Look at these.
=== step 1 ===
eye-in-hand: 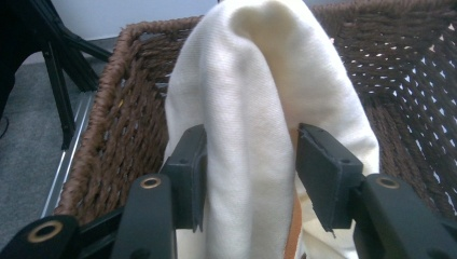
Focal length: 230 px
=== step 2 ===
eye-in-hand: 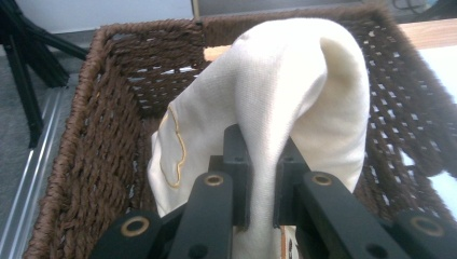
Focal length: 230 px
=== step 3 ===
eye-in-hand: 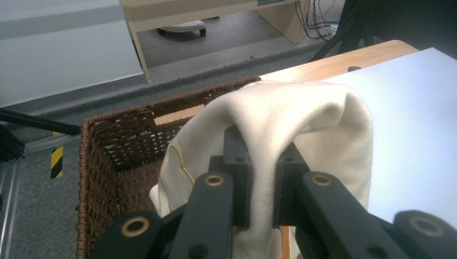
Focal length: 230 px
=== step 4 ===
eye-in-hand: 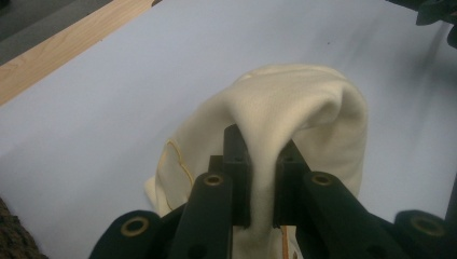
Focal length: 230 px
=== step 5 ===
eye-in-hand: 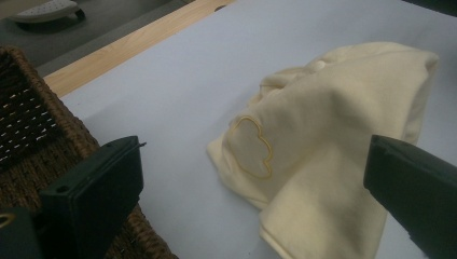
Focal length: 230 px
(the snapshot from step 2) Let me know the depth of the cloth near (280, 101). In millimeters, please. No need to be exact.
approx. 83 millimeters
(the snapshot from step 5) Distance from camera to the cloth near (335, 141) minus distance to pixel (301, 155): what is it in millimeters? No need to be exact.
approx. -25 millimeters
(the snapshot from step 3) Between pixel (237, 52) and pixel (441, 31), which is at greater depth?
pixel (237, 52)
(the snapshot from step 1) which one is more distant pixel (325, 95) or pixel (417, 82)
pixel (417, 82)
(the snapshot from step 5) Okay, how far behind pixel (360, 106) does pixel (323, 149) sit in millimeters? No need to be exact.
approx. 28 millimeters
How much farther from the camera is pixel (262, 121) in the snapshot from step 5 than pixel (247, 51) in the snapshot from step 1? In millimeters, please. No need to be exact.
108 millimeters
